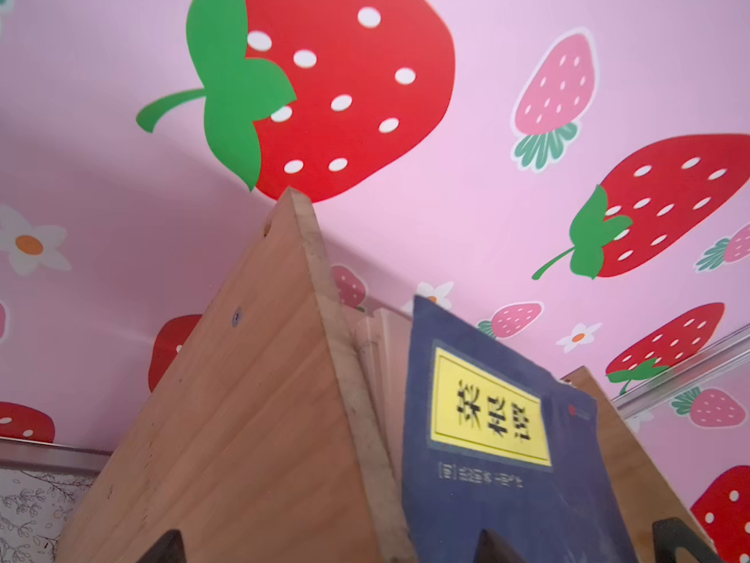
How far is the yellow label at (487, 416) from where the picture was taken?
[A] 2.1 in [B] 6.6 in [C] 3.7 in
[B]

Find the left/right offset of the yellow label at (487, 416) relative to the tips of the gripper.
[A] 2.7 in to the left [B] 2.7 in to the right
[B]

